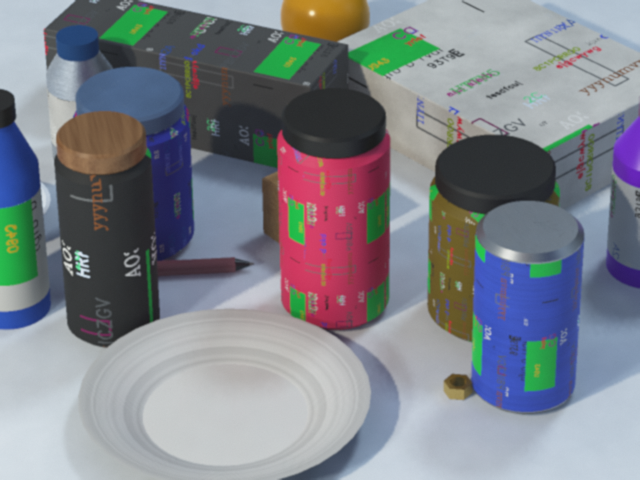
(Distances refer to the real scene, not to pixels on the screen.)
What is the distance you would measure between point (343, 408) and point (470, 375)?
0.320ft

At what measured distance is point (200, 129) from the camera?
1788 millimetres

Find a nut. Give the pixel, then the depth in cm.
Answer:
(457, 386), 155.8 cm

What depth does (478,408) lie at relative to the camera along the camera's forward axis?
1.541m

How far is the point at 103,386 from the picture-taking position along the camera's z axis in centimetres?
153.8

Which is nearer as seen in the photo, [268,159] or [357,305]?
[357,305]

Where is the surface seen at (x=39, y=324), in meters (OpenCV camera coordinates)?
(-0.186, 0.056, 1.620)

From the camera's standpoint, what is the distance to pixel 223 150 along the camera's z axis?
178.9 centimetres

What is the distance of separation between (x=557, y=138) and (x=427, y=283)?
0.467 feet

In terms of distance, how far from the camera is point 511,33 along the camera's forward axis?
1.822 meters

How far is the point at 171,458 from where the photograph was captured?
1.492 metres

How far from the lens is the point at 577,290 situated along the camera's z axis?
149.9 cm

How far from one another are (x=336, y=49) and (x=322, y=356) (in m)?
0.296

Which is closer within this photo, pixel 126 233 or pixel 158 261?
pixel 126 233

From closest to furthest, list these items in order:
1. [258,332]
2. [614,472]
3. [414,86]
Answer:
[614,472] → [258,332] → [414,86]

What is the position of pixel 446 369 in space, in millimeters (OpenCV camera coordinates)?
(81, 83, 1575)

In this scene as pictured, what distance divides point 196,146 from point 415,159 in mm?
161

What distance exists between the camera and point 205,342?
1.583 m
